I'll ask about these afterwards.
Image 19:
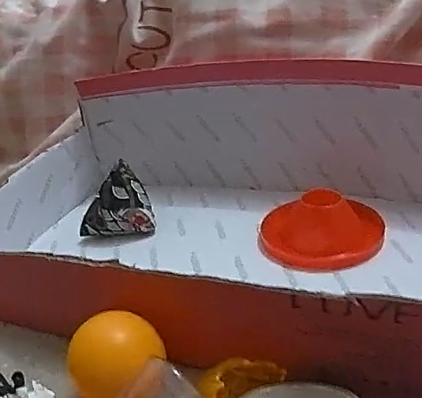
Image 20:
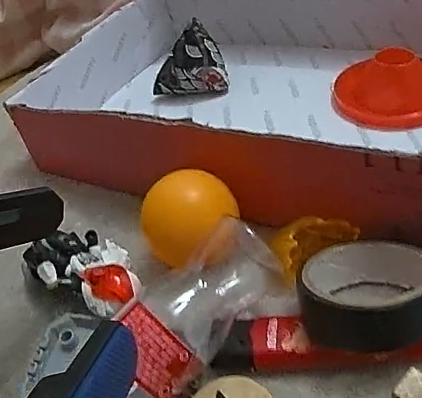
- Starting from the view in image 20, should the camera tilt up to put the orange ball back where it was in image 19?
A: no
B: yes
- B
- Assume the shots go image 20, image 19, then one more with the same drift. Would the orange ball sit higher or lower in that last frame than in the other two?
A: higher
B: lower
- B
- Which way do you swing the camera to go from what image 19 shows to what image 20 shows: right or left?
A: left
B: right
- A
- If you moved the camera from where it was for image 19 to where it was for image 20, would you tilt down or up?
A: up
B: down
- B
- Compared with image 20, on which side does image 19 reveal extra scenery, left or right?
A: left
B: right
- B
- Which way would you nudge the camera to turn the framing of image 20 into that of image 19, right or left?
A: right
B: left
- A
